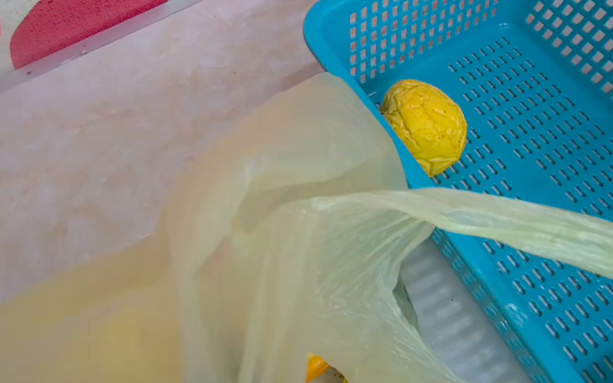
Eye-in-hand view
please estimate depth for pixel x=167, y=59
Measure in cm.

45 cm

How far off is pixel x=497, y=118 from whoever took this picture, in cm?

44 cm

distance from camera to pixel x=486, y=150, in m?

0.43 m

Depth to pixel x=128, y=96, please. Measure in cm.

43 cm

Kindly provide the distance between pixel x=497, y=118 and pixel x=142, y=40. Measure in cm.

35 cm

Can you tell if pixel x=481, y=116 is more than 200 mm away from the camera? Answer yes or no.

yes

